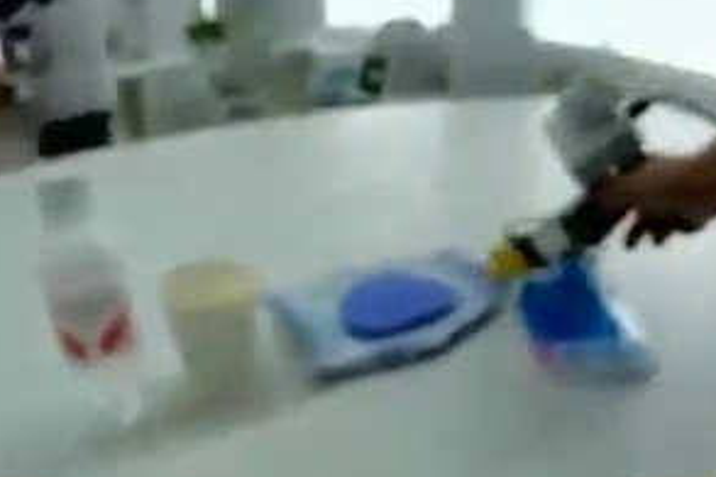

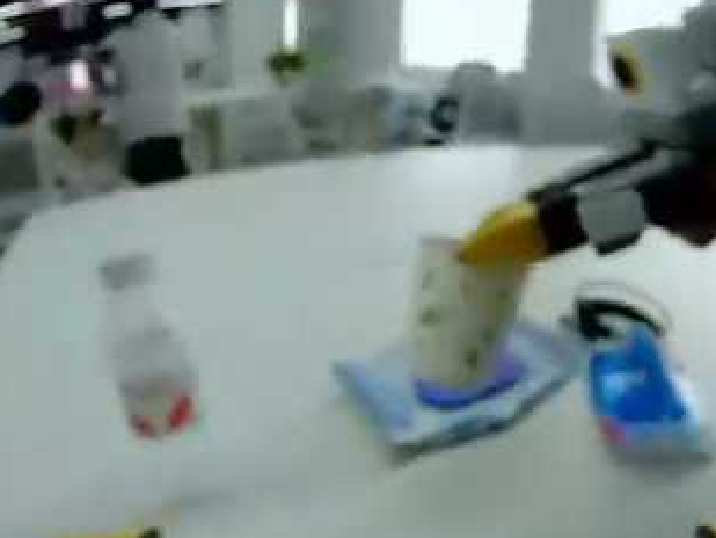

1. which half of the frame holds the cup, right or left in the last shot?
Right.
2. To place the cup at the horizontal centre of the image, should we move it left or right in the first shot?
Right.
